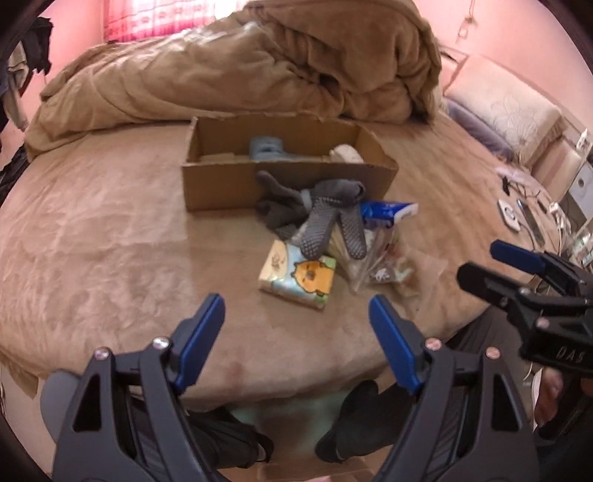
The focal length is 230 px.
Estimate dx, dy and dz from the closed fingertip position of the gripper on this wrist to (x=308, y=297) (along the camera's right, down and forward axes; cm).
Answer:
(1.2, 1.7, 6.8)

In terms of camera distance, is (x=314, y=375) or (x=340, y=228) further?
(x=340, y=228)

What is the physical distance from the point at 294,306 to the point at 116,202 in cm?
26.8

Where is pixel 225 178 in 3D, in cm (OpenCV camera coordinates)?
(-6.8, -6.1, 21.2)

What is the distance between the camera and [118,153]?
0.309 m

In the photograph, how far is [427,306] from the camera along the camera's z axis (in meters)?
0.227

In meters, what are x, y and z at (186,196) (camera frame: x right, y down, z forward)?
(-0.115, -0.046, 0.220)

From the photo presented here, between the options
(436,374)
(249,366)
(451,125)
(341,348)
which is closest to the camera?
(436,374)

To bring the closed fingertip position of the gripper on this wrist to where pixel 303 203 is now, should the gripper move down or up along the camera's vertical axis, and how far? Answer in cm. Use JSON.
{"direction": "up", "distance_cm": 7.2}

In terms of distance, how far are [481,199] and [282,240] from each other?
48.0 cm

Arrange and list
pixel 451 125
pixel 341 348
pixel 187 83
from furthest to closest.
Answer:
pixel 451 125 > pixel 187 83 > pixel 341 348

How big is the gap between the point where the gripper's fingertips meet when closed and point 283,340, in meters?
0.083

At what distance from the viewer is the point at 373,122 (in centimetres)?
53.0

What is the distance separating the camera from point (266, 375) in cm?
17.6

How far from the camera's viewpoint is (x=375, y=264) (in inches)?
8.83

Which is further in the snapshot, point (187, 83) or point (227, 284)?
point (187, 83)

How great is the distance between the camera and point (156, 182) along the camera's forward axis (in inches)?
10.53

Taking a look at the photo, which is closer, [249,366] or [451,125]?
[249,366]

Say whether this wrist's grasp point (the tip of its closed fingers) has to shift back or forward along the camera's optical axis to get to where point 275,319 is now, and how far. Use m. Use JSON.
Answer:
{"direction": "forward", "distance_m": 0.068}

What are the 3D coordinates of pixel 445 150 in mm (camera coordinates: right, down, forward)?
(442, -263, 524)

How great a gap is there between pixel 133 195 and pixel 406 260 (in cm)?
34.9

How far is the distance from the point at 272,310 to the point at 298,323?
0.088 ft

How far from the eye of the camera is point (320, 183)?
23.6 centimetres

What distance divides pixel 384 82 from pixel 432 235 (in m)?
0.366

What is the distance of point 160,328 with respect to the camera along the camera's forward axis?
0.171 meters

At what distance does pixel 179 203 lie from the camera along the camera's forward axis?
0.248 meters

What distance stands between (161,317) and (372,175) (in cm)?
27.3
